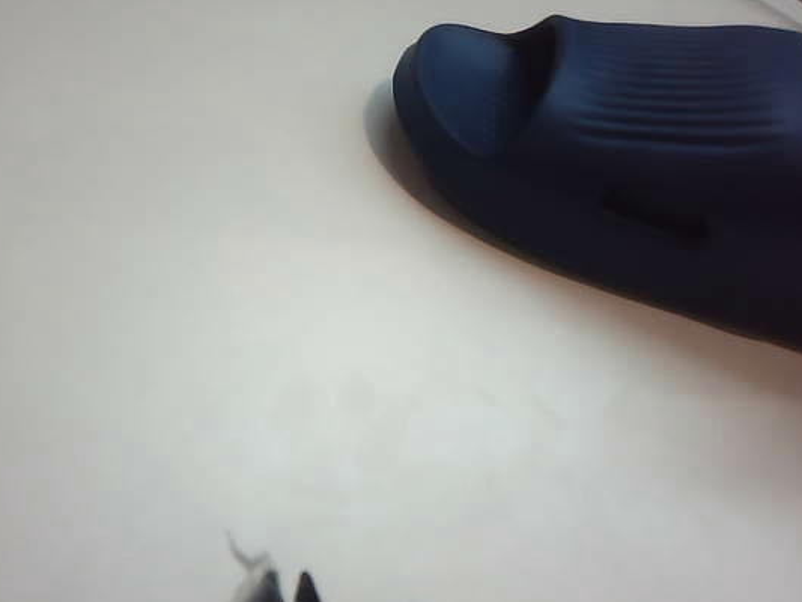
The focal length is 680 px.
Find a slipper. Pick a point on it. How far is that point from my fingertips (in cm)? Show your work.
Where the fingertips would meet: at (284, 597), depth ≈ 9.5 cm
Slipper: at (638, 158), depth ≈ 23.0 cm
Forward = object depth − fingertip depth = 23.0 − 9.5 = 13.5 cm
Right of the fingertips ≈ 10.6 cm
Down from the fingertips ≈ -9.3 cm
Distance = √(forward² + right² + down²) = √(13.5² + 10.6² + (-9.3)²) = 19.5 cm
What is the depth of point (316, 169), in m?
0.272
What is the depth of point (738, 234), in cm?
23.2
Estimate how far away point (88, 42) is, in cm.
29.9
